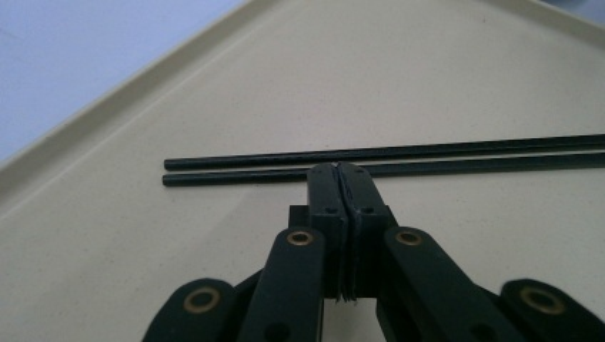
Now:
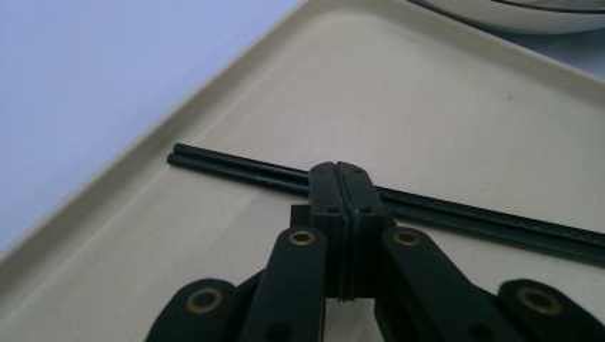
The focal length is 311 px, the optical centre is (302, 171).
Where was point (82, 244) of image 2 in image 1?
[179, 82]
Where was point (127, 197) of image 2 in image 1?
[208, 59]
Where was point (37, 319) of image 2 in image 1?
[155, 119]
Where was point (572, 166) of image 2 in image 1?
[524, 62]
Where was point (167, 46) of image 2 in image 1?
out of view
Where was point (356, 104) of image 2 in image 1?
[368, 17]
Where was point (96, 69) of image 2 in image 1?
out of view
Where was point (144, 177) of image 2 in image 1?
[219, 48]
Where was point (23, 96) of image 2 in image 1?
out of view
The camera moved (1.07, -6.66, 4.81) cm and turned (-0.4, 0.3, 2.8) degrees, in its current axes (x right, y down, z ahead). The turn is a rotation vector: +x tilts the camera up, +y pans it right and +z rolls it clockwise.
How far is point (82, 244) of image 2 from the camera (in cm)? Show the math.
Match in image 1: (179, 82)
Lens distortion: small
Corrected for the turn = (179, 82) rotated by (0.4, -0.3, -2.8) degrees = (173, 86)
Disparity in y = 86 - 244 = -158 px
Pixels from centre = 86 - 171 = -85 px
Depth = (focal length * move down - pixels from centre * move ahead) / disparity = (311 * (-6.66) - (-85) * 4.81) / (-158) = (-2071.26 - (-408.85)) / (-158) = -1662.41 / (-158) = 10.5 cm
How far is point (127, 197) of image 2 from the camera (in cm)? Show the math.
Match in image 1: (208, 59)
Lens distortion: small
Corrected for the turn = (208, 59) rotated by (0.4, -0.3, -2.8) degrees = (201, 61)
Disparity in y = 61 - 197 = -136 px
Pixels from centre = 61 - 171 = -110 px
Depth = (focal length * move down - pixels from centre * move ahead) / disparity = (311 * (-6.66) - (-110) * 4.81) / (-136) = (-2071.26 - (-529.1)) / (-136) = -1542.16 / (-136) = 11.3 cm
